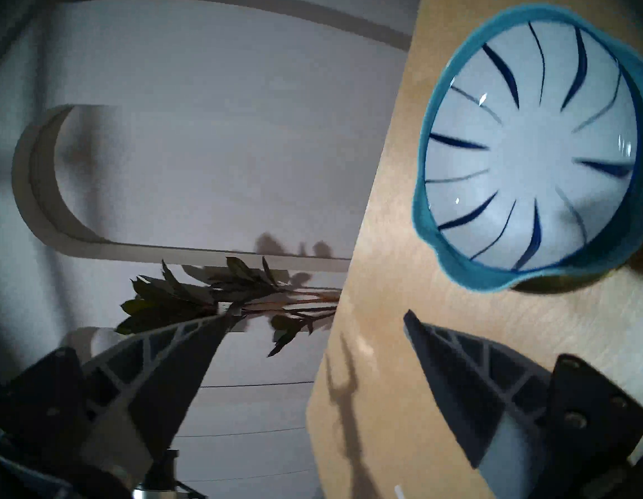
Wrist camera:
### How far away from the viewer does the striped plate at column 529, row 150 sit?
210 mm

### Compared with the spot at pixel column 114, row 290, is the spot at pixel column 119, row 459 farther from the camera?
no

### Along the viewing direction, how far away is the spot at pixel column 441, row 459?
282 mm

### Which lies at a shorter distance from the camera: the spot at pixel column 424, row 105 or the spot at pixel column 480, row 51?
the spot at pixel column 480, row 51

### Please verify whether the lens is less than 770 mm from the spot at pixel column 277, row 23.
no

### Calculate the distance from the spot at pixel column 424, row 105 to the striped plate at column 529, row 150.
185 mm

### distance camera the spot at pixel column 68, row 92
951 mm

### In three-dimensional space, how far apart are the spot at pixel column 480, row 51 and the spot at pixel column 277, row 23?
1243 mm

